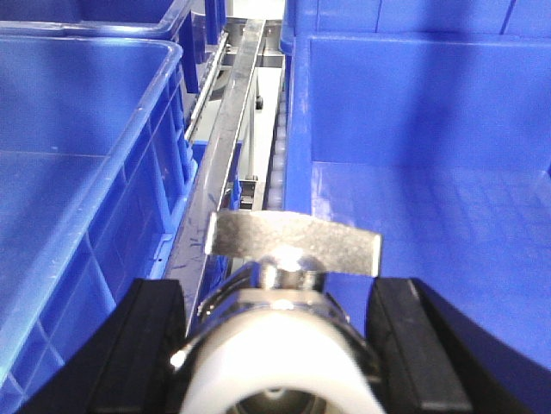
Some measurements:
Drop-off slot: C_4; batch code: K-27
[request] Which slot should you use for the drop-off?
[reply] Slot C_4
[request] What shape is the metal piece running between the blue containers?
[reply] It is a long, straight, narrow bar.
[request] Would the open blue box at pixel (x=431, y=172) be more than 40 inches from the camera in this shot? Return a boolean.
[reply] False
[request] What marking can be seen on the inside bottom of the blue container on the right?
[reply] It has a regular pattern of small dots.
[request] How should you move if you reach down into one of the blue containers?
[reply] Lower the gripper slowly and stay clear of the side walls so you don't bump them.
